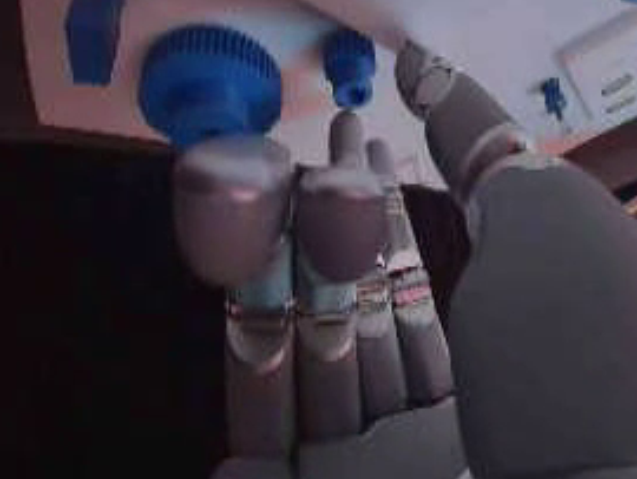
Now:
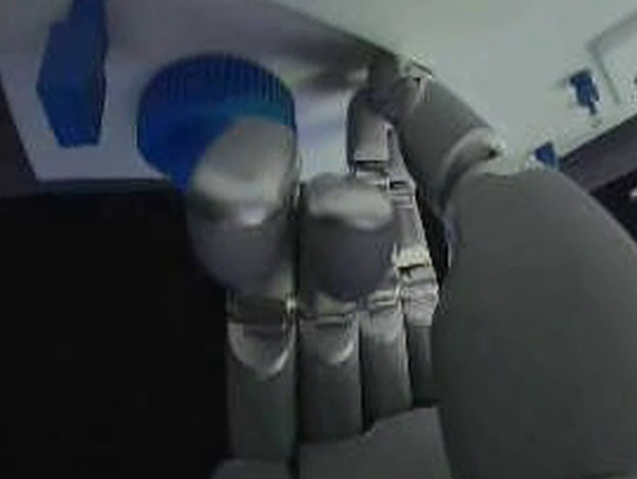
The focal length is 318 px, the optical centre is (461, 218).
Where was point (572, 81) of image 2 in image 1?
[542, 87]
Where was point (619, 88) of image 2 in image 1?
[587, 100]
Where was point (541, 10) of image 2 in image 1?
[506, 14]
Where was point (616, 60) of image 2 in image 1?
[583, 69]
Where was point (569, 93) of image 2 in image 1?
[539, 99]
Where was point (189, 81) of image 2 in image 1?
[191, 45]
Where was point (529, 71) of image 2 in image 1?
[498, 73]
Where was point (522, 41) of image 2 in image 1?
[490, 42]
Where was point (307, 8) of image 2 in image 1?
out of view
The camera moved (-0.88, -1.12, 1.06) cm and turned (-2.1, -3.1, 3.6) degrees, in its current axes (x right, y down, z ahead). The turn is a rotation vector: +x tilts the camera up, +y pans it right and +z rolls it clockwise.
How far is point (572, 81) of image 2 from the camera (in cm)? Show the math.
In image 1: (542, 87)
Lens distortion: too large to triangulate
Depth by eye ≈ 16.8 cm
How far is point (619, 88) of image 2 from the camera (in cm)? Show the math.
In image 1: (587, 100)
Lens distortion: too large to triangulate
Depth by eye ≈ 18.0 cm
